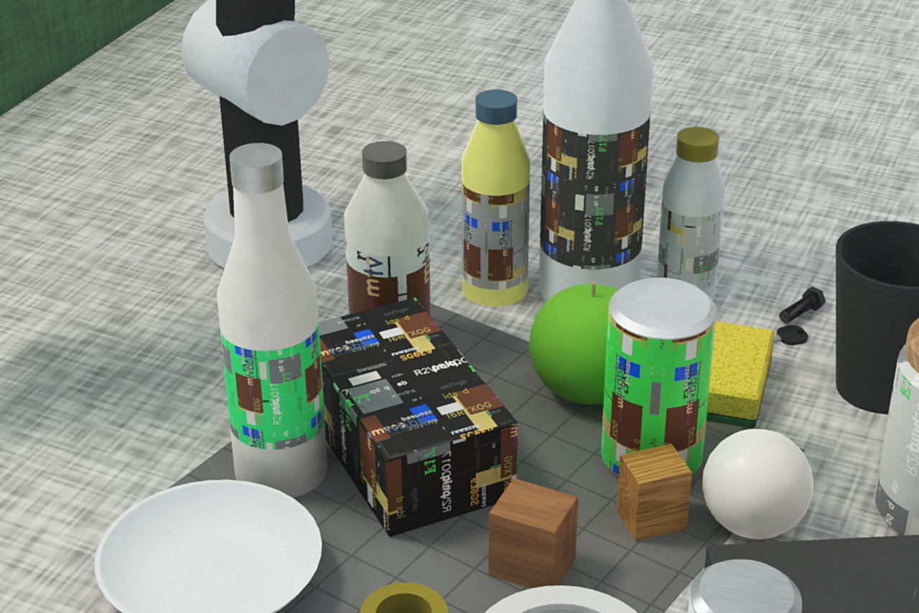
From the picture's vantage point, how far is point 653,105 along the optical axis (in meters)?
1.526

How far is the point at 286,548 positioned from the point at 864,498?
1.201ft

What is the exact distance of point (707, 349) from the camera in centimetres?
102.2

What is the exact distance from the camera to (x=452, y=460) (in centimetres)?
101.9

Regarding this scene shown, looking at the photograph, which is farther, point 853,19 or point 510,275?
point 853,19

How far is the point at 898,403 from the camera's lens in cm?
99.2

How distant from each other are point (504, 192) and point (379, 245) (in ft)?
0.394

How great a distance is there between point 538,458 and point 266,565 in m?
0.200

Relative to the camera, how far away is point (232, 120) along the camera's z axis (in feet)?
4.050

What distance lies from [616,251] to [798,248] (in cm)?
18.6

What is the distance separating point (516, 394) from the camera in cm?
115.3

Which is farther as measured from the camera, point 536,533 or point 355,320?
point 355,320

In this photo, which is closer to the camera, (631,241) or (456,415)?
(456,415)

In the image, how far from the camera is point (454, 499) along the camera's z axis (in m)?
1.036

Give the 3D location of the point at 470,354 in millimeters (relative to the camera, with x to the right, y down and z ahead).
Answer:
(8, 34, 1194)

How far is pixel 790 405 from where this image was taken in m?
1.142

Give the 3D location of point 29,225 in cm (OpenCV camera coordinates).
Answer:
(-34.8, -6.5, 135.0)
